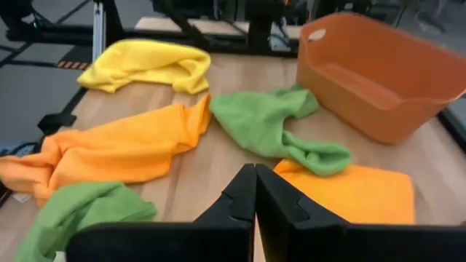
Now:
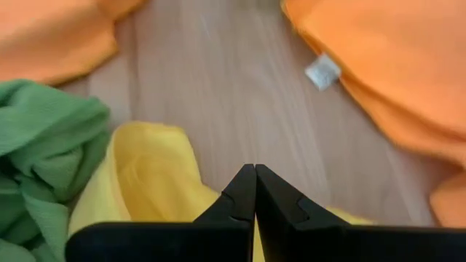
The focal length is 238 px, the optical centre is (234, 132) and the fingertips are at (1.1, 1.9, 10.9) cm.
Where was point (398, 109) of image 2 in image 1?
out of view
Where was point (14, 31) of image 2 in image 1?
[113, 154]
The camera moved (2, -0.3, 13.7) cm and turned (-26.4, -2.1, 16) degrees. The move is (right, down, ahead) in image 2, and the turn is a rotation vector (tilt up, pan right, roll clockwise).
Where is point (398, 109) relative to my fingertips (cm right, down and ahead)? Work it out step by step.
In image 1: out of view, so can't triangulate
Depth by eye ≈ 17.0 cm
Right of the camera ≈ 11.9 cm
Down from the camera ≈ -1.7 cm
Offset = (right, down, depth) - fingertips = (11.9, -1.7, 17.0) - (1.1, 1.9, 10.9) = (10.8, -3.6, 6.1) cm
Between the fingers? no
